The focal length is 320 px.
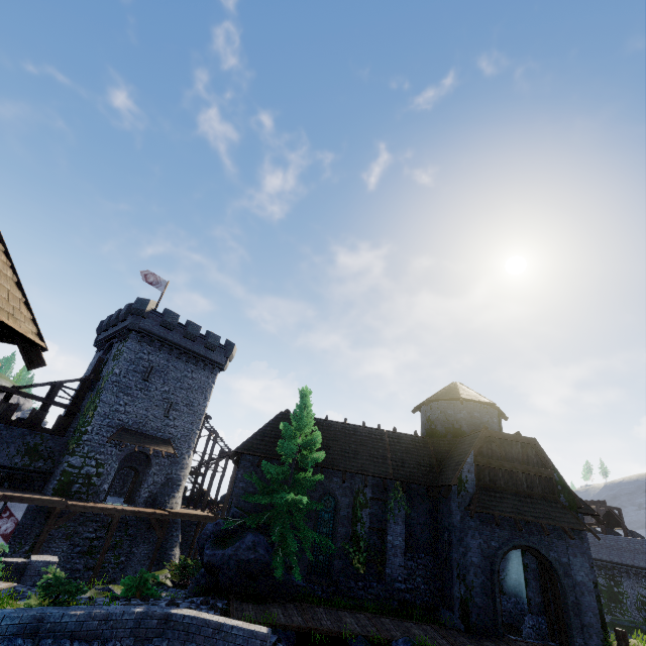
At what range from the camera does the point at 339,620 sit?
12953mm

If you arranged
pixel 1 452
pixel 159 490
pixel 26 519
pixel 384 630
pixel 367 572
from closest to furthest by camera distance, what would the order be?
1. pixel 384 630
2. pixel 367 572
3. pixel 26 519
4. pixel 1 452
5. pixel 159 490

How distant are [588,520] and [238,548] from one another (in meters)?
47.7

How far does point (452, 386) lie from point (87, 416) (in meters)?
29.9

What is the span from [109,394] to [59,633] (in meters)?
23.2

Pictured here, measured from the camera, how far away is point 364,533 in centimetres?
1789

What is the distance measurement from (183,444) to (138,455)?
3814 millimetres

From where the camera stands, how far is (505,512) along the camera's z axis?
52.4 ft

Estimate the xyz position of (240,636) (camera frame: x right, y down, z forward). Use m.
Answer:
(-2.29, 8.72, 8.98)

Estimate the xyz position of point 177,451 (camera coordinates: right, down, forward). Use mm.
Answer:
(-13991, 12345, 30984)

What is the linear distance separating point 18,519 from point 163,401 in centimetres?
1231

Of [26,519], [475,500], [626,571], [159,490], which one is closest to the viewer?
[475,500]

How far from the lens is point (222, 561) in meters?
13.8

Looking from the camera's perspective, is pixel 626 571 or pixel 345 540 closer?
pixel 345 540

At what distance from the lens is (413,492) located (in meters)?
19.4

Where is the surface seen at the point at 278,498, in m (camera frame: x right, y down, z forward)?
(-2.16, 8.42, 15.52)

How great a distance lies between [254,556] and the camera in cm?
1407

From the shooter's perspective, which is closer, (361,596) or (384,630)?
(384,630)

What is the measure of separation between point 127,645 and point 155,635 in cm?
67

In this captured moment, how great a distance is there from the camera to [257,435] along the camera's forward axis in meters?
20.3

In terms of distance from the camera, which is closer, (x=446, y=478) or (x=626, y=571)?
(x=446, y=478)

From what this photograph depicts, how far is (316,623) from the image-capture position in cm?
1218

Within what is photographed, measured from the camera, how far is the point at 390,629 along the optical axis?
42.4 ft
